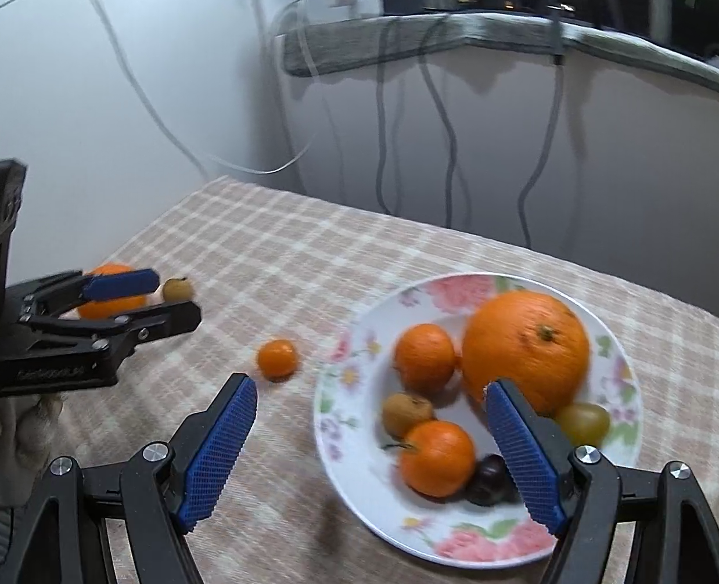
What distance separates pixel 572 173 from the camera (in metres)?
0.370

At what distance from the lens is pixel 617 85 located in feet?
0.862

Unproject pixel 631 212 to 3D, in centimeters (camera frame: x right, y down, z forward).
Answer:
(34.0, -9.9, 34.5)

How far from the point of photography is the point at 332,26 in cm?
40.8

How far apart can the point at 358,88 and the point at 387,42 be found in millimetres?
93

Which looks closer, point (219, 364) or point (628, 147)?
point (219, 364)

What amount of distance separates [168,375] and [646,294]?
1.285ft

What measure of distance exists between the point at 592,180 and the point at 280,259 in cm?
37.6

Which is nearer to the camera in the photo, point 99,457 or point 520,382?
point 520,382

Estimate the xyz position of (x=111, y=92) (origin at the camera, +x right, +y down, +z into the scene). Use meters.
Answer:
(-0.319, -0.252, 0.321)

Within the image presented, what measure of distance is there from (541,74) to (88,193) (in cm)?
56.8

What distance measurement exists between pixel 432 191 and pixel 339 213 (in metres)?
0.212

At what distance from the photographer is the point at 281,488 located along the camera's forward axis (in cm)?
17.4

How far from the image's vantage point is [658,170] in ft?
0.950

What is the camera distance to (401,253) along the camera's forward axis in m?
0.308

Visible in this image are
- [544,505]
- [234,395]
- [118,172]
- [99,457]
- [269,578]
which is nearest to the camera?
[544,505]

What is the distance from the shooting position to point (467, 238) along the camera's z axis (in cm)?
31.1

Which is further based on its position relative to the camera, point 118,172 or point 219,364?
point 118,172

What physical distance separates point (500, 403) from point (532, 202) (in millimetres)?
410

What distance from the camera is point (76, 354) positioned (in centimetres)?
11.2

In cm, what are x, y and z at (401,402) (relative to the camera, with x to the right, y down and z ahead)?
(2.2, 5.7, 17.9)

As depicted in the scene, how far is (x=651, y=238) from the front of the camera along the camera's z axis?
343mm

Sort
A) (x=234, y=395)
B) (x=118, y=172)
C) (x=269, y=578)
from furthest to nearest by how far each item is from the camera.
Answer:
(x=118, y=172) → (x=269, y=578) → (x=234, y=395)
